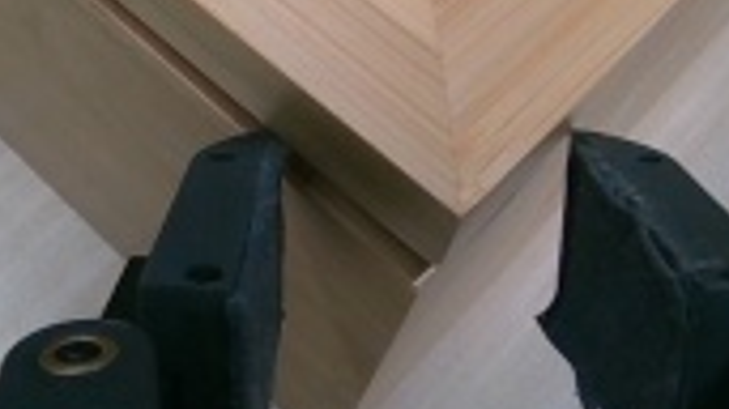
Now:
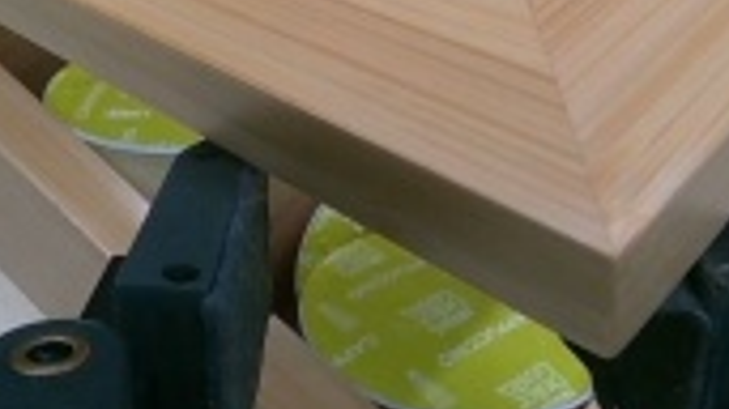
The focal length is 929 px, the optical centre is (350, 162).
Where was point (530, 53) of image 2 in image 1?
moved
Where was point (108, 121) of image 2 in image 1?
out of view
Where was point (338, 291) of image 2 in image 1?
out of view
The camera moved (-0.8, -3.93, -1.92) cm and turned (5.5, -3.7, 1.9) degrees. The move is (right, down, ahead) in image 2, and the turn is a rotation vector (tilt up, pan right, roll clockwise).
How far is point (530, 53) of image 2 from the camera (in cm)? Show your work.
Match in image 1: it moved, so can't triangulate
Depth by eye ≈ 8.1 cm
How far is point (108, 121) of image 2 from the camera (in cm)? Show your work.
Match in image 1: out of view, so can't triangulate
Depth by eye ≈ 16.7 cm
